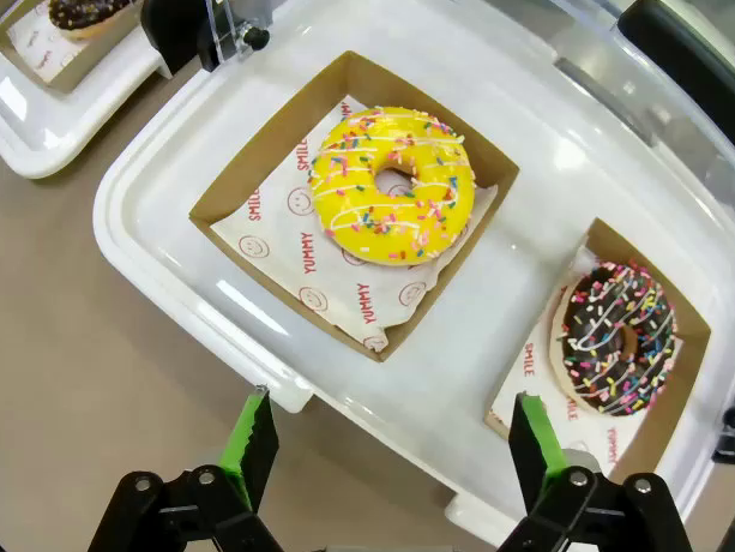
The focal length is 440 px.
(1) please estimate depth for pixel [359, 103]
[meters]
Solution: Somewhere near 0.273 m.
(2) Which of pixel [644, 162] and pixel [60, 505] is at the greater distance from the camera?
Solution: Farther: pixel [644, 162]
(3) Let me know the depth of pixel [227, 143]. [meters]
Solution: Its depth is about 0.258 m.
